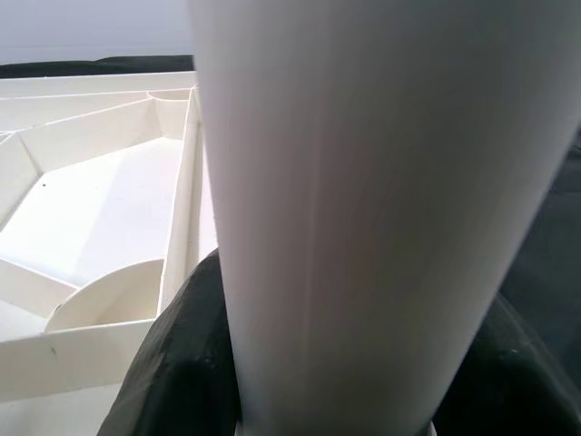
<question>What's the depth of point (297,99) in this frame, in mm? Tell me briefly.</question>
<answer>The z-distance from the camera to point (297,99) is 42 millimetres.</answer>
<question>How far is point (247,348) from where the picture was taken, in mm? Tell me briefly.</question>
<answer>Point (247,348) appears at a camera distance of 58 millimetres.</answer>
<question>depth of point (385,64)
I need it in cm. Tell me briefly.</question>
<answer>In this image, the depth of point (385,64) is roughly 3.8 centimetres.</answer>
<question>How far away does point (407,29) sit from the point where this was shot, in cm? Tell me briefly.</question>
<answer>The camera is separated from point (407,29) by 3.7 centimetres.</answer>
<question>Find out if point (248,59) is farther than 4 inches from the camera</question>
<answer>no</answer>
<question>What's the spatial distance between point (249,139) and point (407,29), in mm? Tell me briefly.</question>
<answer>Point (407,29) lies at a distance from point (249,139) of about 22 millimetres.</answer>
